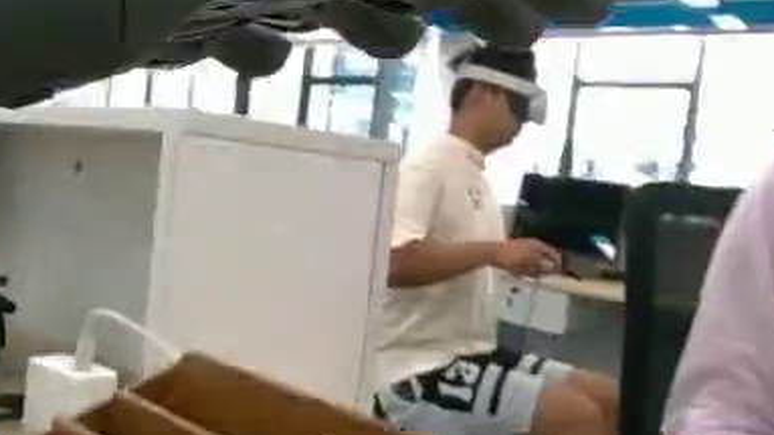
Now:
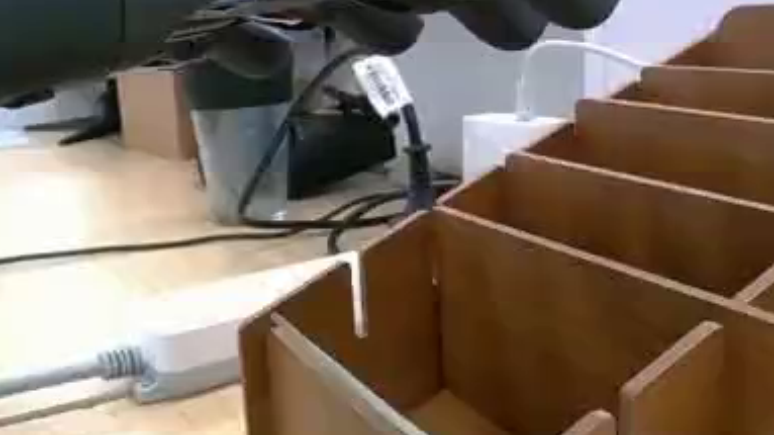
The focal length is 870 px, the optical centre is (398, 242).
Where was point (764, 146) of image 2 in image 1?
out of view
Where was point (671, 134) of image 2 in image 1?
out of view
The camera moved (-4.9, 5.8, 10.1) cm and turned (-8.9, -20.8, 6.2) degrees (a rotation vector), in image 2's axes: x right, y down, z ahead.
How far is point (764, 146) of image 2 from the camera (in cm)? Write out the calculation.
In image 1: out of view, so can't triangulate
Depth by eye ≈ 18.1 cm
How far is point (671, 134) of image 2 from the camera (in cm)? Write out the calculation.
In image 1: out of view, so can't triangulate
Depth by eye ≈ 20.2 cm
